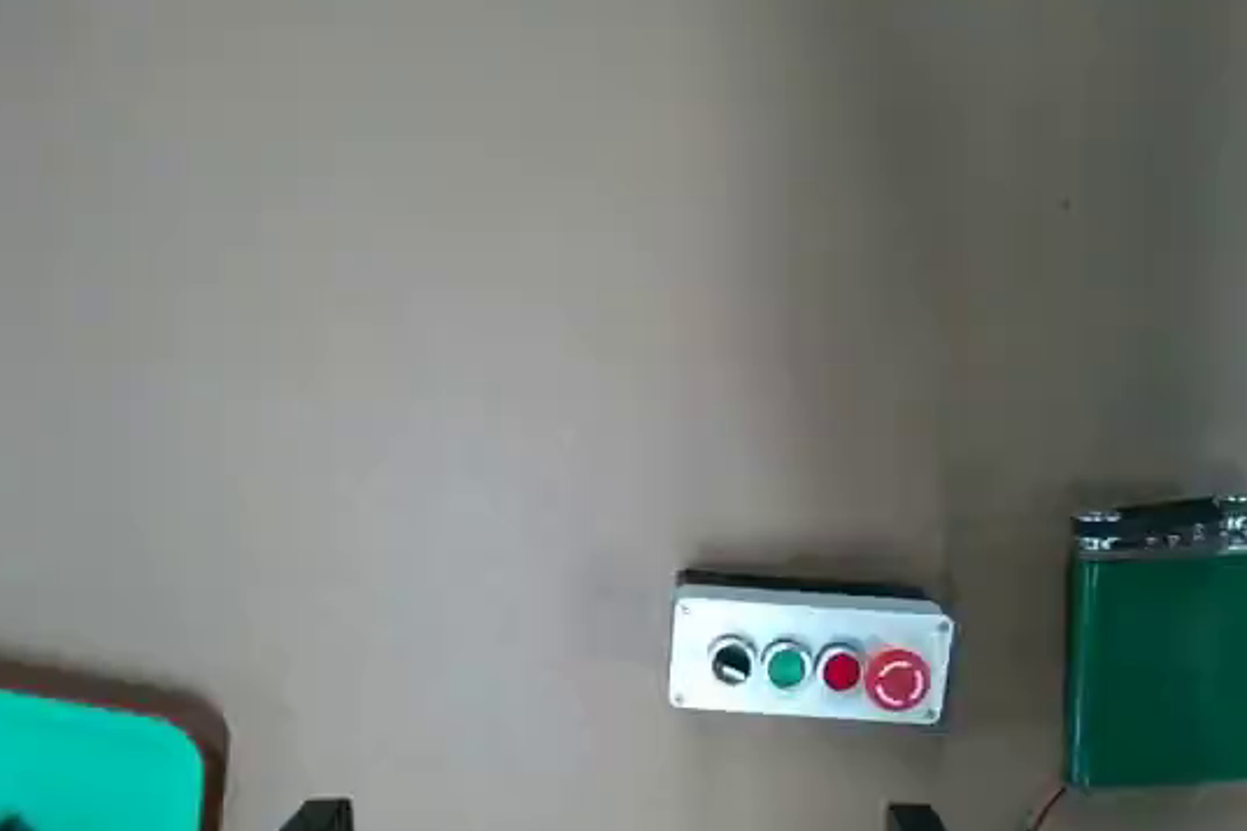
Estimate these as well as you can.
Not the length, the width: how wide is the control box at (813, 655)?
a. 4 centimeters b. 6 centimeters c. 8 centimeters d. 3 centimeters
c. 8 centimeters

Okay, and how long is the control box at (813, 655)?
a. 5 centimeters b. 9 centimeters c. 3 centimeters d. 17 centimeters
d. 17 centimeters

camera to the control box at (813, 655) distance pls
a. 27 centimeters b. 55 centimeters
b. 55 centimeters

